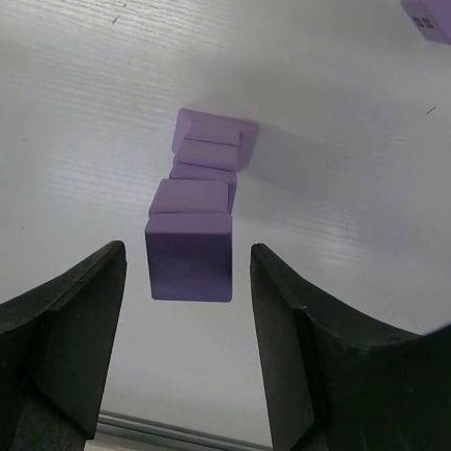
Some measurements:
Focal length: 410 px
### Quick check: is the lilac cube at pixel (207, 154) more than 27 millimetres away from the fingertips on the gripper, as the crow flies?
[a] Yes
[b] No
a

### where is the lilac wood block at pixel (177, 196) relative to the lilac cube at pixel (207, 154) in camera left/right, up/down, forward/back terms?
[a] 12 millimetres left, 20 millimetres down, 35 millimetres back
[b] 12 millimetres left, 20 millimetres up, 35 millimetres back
a

